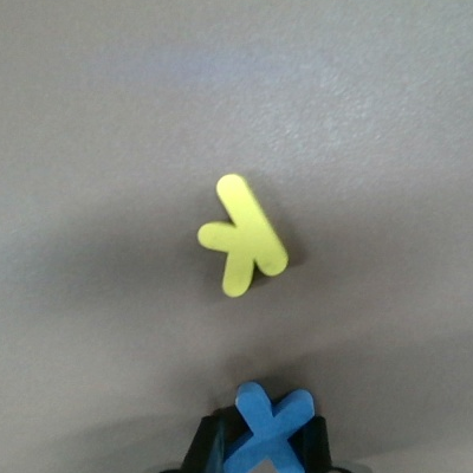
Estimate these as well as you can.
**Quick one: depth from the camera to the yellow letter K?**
0.141 m

